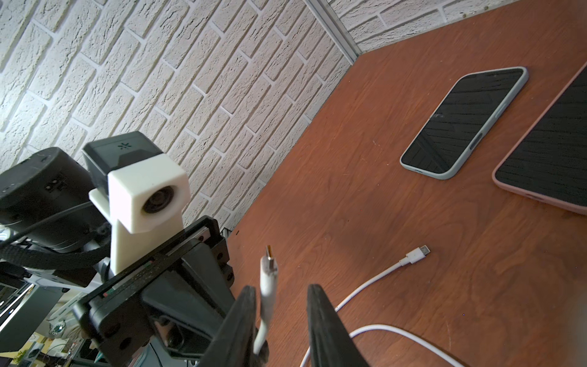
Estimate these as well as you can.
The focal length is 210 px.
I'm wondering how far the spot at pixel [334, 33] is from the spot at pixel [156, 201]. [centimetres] about 71.5 cm
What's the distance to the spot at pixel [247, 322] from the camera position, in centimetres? about 7.9 cm
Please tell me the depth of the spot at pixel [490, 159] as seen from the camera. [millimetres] about 227 mm
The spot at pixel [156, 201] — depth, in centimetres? about 10.6 cm
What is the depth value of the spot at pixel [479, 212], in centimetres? about 20.9 cm
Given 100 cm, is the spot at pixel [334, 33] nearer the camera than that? yes
